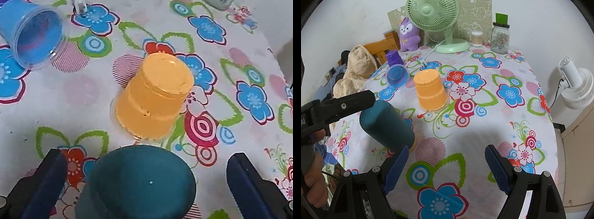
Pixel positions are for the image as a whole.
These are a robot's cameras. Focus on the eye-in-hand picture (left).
Question: 0.03 meters: is the orange cup located at (154, 97) wider than that?
Answer: yep

Question: For the log: distance between the blue cup located at (31, 34) and the dark teal cup located at (135, 195)?
Answer: I'd say 0.259 meters.

Question: closer to camera: the blue cup located at (31, 34) or the orange cup located at (154, 97)?
Answer: The orange cup, I think.

